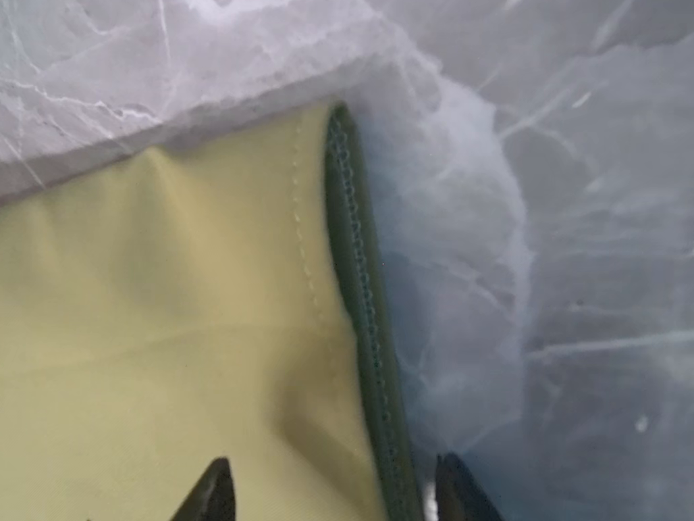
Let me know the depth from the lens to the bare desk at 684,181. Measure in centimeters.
I'd say 7.6 cm.
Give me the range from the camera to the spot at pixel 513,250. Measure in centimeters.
About 8.9 cm.
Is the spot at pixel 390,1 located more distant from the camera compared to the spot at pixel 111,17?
no
